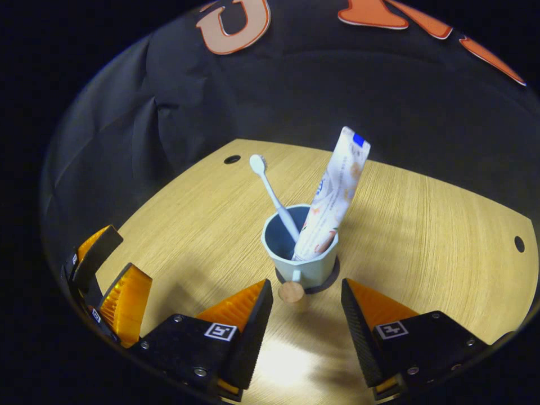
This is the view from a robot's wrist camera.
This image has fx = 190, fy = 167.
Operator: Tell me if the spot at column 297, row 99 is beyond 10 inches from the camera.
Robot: yes
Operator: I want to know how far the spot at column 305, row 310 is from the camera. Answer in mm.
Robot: 204 millimeters from the camera.
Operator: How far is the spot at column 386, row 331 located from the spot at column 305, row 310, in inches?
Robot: Just about 7.3 inches.
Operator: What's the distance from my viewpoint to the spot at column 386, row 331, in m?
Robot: That's 0.048 meters.
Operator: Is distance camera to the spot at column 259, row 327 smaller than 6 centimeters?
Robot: no
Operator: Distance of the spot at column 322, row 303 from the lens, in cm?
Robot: Depth: 20.7 centimeters.
